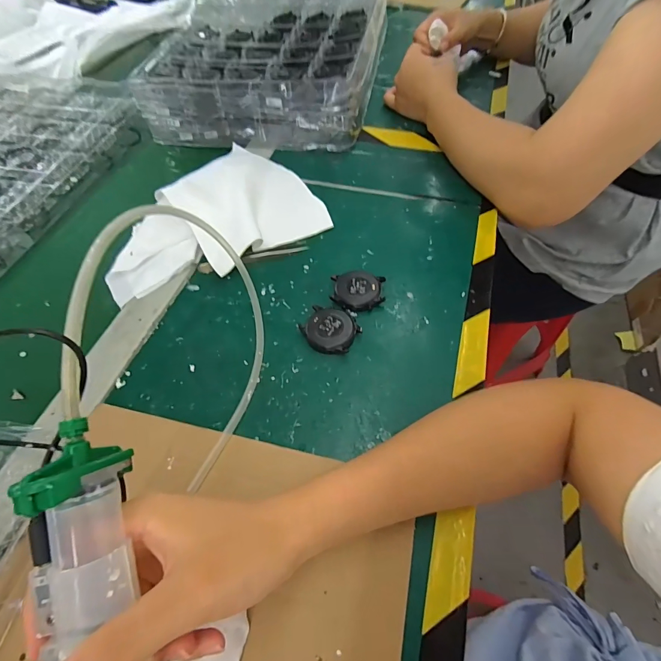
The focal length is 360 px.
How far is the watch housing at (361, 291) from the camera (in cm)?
35.6
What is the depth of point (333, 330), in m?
0.326
